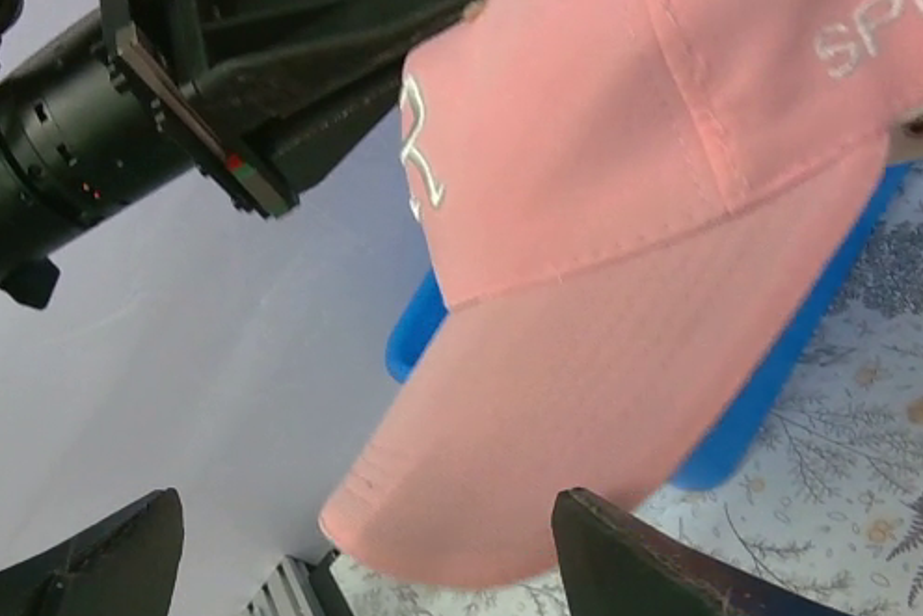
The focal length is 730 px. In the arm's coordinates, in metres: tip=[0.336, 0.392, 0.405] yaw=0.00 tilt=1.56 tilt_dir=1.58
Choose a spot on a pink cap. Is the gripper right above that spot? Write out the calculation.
Pink cap: at (648, 140)
Going straight down, the gripper lands at: (478, 565)
Error right in the picture ≈ 0.074 m
Error up in the picture ≈ 0.064 m
Picture right, in the arm's axes = (cos(yaw), sin(yaw)) = (cos(0.00), sin(0.00)) = (1.000, 0.000)
Picture up, in the arm's axes = (-sin(yaw), cos(yaw)) = (0.000, 1.000)
Move = error right × picture right + error up × picture up = 0.074 × (1.000, 0.000) + 0.064 × (0.000, 1.000) = (0.074, 0.064) m
Goal = tip + move = (0.336, 0.392) + (0.074, 0.064) = (0.410, 0.456) m
Distance to move = √(0.074² + 0.064²) = 0.098 m
Lined up (within 0.02 m)? 0.098 ≥ 0.02, so no
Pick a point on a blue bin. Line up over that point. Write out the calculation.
Blue bin: at (719, 456)
Going straight down, the gripper lands at: (478, 565)
Error right in the picture ≈ -0.020 m (as if seen from straight overhead; perspective puts the point's pixel right of the landing spot)
Error up in the picture ≈ 0.212 m
Picture right, in the arm's axes = (cos(yaw), sin(yaw)) = (cos(0.00), sin(0.00)) = (1.000, 0.000)
Picture up, in the arm's axes = (-sin(yaw), cos(yaw)) = (0.000, 1.000)
Move = error right × picture right + error up × picture up = -0.020 × (1.000, 0.000) + 0.212 × (0.000, 1.000) = (-0.020, 0.212) m
Goal = tip + move = (0.336, 0.392) + (-0.020, 0.212) = (0.316, 0.604) m
Distance to move = √((-0.020)² + 0.212²) = 0.213 m
Lined up already (within 0.02 m)? 0.213 ≥ 0.02, so no
